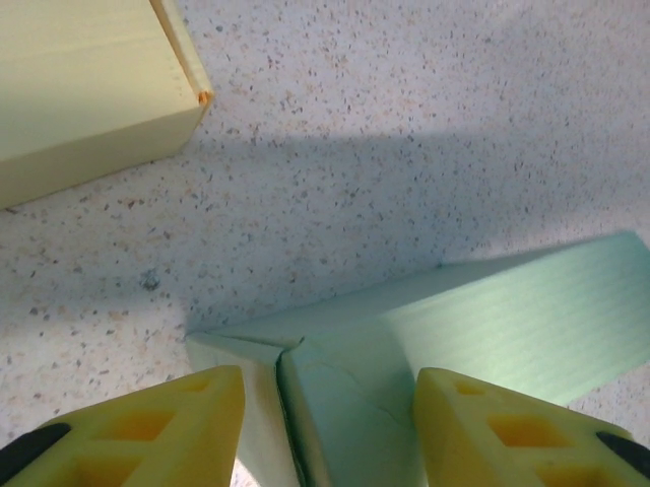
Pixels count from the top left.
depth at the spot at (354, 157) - 22 cm
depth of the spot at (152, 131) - 14 cm
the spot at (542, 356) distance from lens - 12 cm
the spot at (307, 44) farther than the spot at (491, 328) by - 10 cm
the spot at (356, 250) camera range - 21 cm
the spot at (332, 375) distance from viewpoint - 9 cm
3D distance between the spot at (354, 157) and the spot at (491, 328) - 13 cm
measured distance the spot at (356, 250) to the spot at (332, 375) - 13 cm
